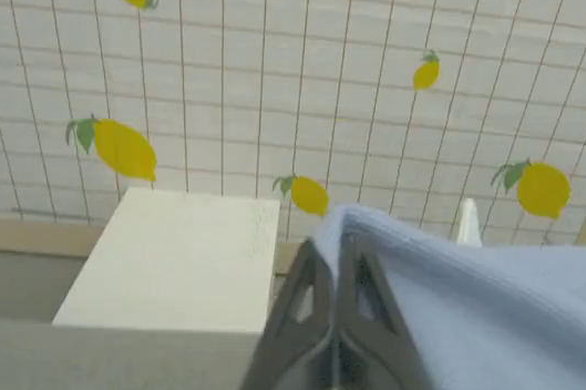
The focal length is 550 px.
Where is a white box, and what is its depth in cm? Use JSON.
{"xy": [173, 262], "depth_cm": 62.6}
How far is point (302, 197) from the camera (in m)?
0.74
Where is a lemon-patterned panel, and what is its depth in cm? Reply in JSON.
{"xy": [273, 1], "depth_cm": 59.4}
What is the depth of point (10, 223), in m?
0.76
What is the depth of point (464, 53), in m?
0.62
